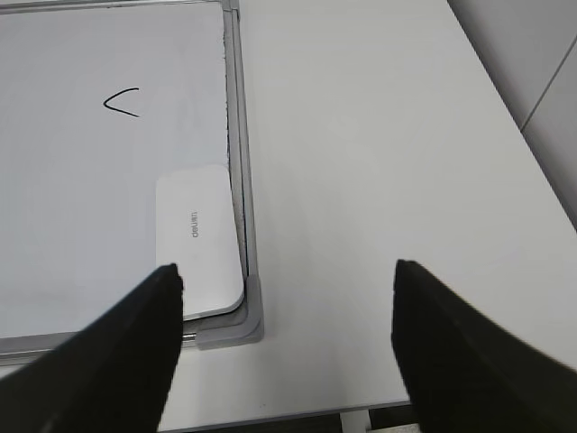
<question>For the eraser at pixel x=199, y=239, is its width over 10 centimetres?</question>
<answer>No</answer>
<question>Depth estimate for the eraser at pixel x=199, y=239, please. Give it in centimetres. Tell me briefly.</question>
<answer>Somewhere near 34.7 centimetres.</answer>
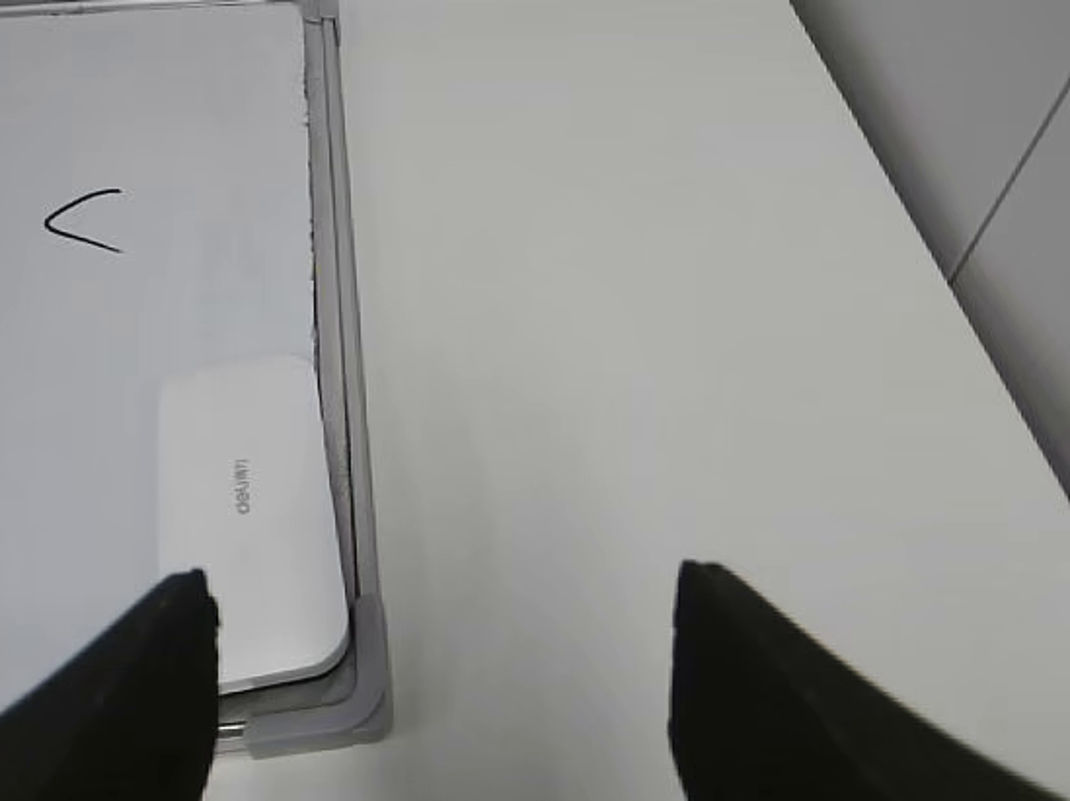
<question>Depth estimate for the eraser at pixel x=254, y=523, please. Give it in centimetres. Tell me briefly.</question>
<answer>Somewhere near 34.1 centimetres.</answer>
